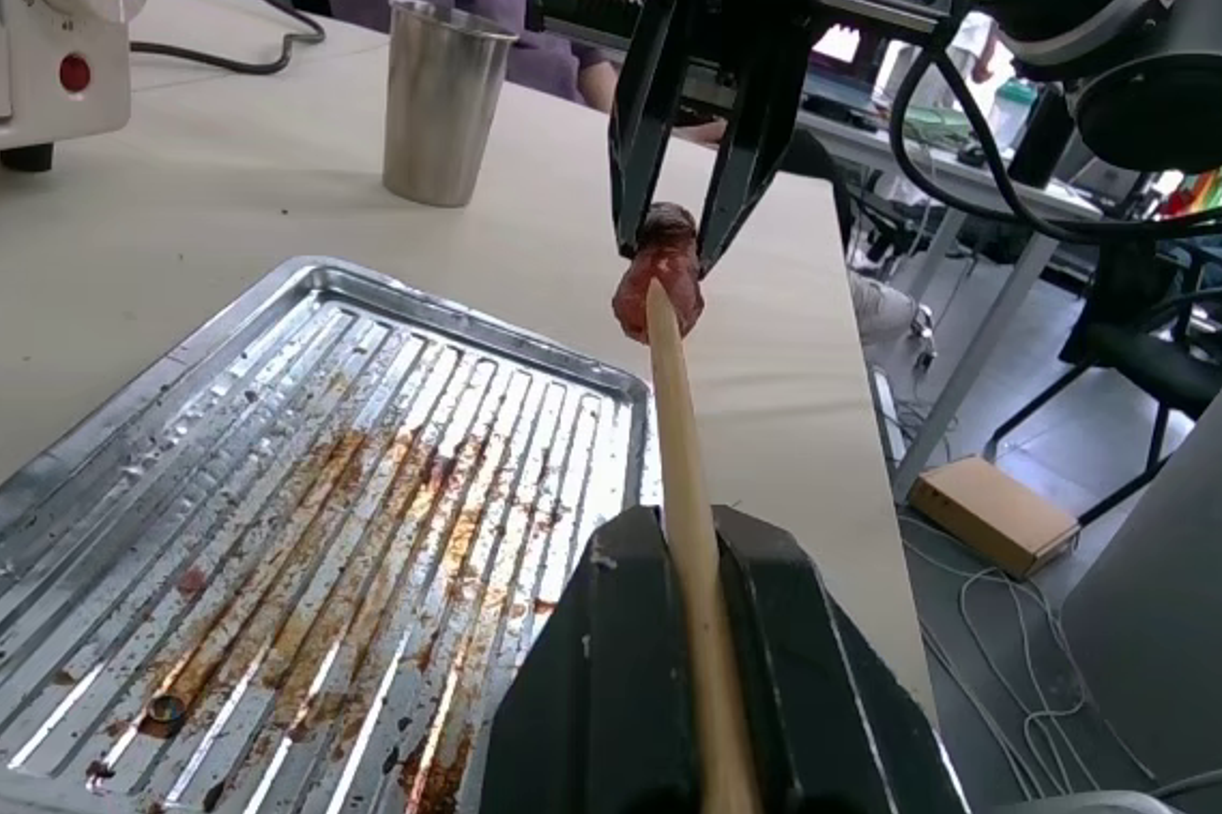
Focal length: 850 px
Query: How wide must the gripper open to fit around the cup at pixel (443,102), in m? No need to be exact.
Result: I'd put it at 0.05 m.
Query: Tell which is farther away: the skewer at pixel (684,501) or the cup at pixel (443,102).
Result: the cup
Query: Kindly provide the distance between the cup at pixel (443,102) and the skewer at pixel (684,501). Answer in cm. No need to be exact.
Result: Estimated: 40 cm.
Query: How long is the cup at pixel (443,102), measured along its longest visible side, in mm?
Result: Maybe 101 mm.
